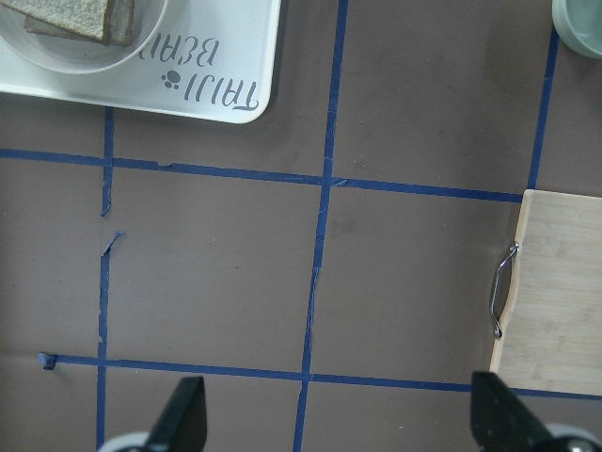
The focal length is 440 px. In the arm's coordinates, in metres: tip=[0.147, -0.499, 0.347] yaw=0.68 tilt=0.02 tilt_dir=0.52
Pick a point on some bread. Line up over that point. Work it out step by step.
Bread: at (85, 18)
Spot straight below the gripper: (307, 247)
Error right in the image: about -0.218 m
Error up in the image: about 0.239 m
Image right, in the arm's axes = (cos(yaw), sin(yaw)) = (cos(0.68), sin(0.68)) = (0.778, 0.629)
Image up, in the arm's axes = (-sin(yaw), cos(yaw)) = (-0.629, 0.778)
Move = error right * image right + error up * image up = -0.218 * (0.778, 0.629) + 0.239 * (-0.629, 0.778) = (-0.320, 0.049) m
New position = tip + move = (0.147, -0.499) + (-0.320, 0.049) = (-0.173, -0.450) m
Length of the move = sqrt((-0.320)^2 + 0.049^2) = 0.324 m
Lined up before moving (within 0.02 m)? 0.324 >= 0.02, so no
